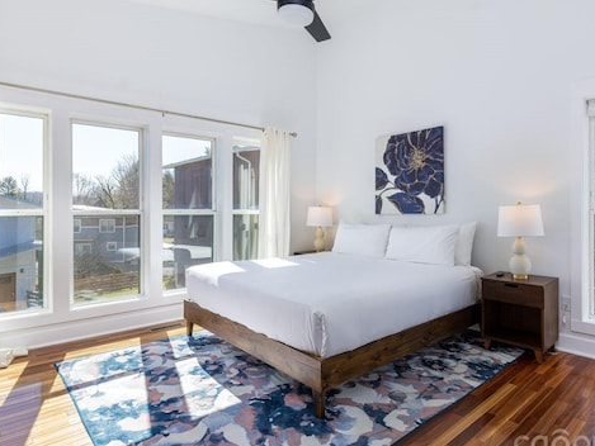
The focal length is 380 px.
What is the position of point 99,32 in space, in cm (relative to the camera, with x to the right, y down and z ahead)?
(-179, -175, 359)

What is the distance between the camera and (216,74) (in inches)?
168

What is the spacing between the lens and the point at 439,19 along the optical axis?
370 centimetres

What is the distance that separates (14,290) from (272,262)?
2155mm

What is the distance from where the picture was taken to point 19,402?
2459 millimetres

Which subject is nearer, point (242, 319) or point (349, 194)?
point (242, 319)

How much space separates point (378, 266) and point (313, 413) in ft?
4.75

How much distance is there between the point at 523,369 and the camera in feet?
8.54

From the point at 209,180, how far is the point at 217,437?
9.84 ft

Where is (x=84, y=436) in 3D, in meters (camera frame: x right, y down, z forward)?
(-1.06, 1.08, 2.07)

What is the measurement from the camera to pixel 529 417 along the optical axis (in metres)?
2.00

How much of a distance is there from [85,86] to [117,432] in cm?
290

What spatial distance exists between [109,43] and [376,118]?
283 cm

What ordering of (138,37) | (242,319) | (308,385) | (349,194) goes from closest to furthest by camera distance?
(308,385) → (242,319) → (138,37) → (349,194)

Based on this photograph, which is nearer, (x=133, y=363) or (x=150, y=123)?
(x=133, y=363)

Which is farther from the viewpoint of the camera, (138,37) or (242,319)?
(138,37)

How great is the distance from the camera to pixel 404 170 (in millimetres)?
4065

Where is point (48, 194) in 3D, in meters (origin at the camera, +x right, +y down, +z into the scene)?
(-2.14, -0.26, 3.50)

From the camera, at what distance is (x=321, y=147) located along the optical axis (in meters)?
5.16

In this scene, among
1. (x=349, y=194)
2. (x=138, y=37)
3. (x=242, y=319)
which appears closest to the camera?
(x=242, y=319)

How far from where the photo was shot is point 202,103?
4.19 meters

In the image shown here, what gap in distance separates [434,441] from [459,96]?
3041 mm

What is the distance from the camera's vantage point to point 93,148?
12.4ft
